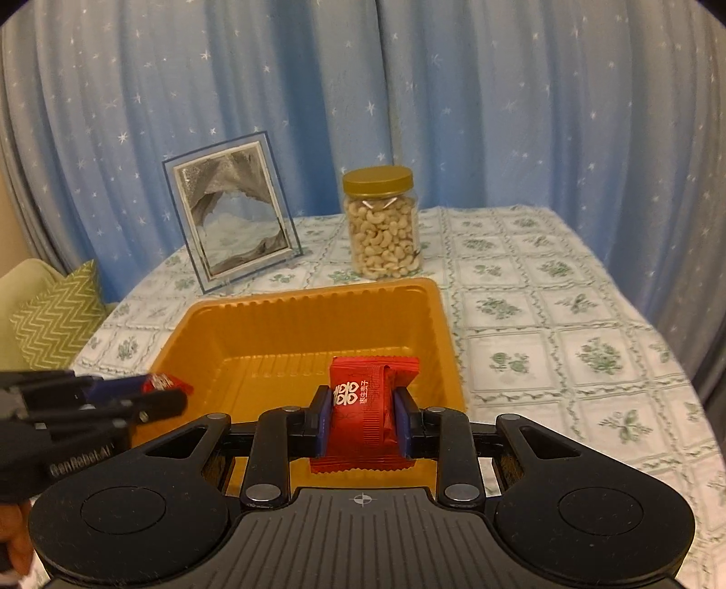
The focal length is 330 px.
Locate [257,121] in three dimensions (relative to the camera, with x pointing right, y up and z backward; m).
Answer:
(-0.231, 0.426, -0.641)

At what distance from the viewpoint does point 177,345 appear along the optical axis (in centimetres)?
30.7

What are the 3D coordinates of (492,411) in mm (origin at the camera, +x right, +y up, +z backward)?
(111, -83, -265)

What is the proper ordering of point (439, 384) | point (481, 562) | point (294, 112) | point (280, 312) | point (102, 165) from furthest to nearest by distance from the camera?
point (102, 165) > point (294, 112) > point (280, 312) > point (439, 384) > point (481, 562)

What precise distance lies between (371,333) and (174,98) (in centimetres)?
76.0

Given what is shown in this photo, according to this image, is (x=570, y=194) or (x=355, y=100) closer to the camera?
(x=355, y=100)

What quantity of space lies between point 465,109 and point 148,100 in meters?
0.77

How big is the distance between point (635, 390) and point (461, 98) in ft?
2.05

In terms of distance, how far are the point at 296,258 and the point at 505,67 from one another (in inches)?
21.65

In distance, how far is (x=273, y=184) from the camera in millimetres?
494

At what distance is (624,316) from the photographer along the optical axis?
0.31 m

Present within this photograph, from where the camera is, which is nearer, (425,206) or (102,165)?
(425,206)

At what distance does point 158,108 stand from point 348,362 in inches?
34.55

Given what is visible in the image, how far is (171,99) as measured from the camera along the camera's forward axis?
0.61m

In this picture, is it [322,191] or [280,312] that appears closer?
[280,312]

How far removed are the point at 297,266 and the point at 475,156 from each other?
17.61 inches

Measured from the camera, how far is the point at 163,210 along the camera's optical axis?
0.81m

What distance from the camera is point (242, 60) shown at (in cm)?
55.4

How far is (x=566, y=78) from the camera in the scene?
0.49 m

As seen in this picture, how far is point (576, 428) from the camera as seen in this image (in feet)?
0.75

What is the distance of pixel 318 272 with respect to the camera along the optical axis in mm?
499

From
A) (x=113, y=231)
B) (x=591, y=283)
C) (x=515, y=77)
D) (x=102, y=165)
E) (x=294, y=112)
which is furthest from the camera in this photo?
(x=113, y=231)

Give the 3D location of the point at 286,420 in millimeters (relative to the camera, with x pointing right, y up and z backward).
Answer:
(-21, -30, -90)
